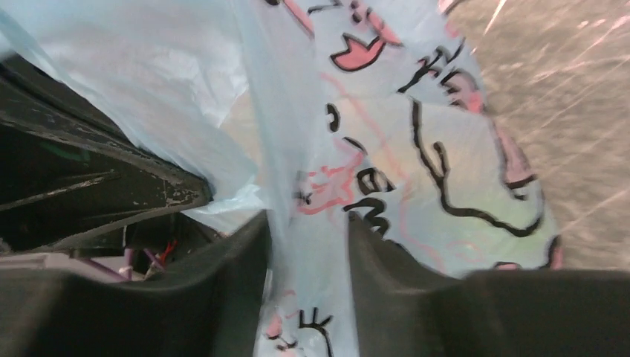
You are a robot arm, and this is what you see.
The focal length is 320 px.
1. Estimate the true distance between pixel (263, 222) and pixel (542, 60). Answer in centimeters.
28.8 cm
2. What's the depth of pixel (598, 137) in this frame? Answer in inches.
9.8 in
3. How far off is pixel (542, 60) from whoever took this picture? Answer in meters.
0.276 m
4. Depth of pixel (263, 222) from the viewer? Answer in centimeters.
12.5 cm
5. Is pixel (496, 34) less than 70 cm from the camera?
Yes
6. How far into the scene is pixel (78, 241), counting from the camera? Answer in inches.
5.5 in
